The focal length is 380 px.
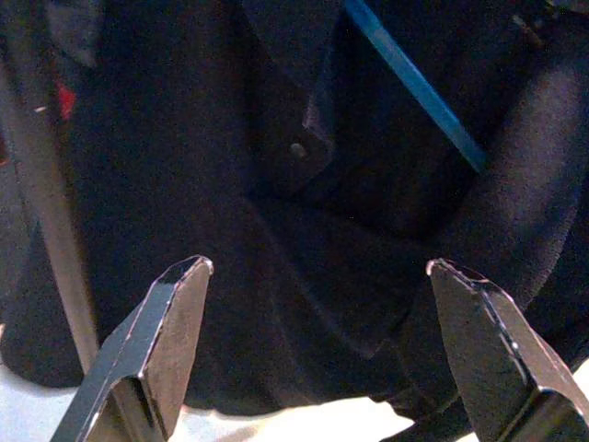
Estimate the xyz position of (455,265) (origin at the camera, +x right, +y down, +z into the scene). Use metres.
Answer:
(0.043, 0.013, 0.101)

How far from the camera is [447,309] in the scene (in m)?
0.098

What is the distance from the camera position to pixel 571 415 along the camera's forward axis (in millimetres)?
65

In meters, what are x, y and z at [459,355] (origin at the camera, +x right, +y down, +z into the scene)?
(0.040, 0.034, 0.091)

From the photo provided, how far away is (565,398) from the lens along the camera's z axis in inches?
2.48

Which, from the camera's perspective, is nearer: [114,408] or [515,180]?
[114,408]

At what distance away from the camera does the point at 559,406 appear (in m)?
0.064

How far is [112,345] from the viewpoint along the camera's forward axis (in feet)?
0.233

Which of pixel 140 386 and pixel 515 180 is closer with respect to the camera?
pixel 140 386

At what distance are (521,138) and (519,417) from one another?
82mm

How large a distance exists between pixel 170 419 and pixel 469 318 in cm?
6.9

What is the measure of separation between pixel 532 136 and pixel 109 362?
0.416 feet

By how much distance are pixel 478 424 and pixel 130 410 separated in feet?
0.231

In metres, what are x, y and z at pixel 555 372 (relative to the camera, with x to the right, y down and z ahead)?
(0.046, 0.028, 0.067)

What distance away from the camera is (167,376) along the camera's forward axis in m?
0.076

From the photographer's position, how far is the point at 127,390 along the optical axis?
66mm

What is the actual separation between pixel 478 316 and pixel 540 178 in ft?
0.192

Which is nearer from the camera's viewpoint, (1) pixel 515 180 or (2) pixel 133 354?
(2) pixel 133 354

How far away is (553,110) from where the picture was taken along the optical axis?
114 millimetres

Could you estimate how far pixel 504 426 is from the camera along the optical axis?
0.073 m
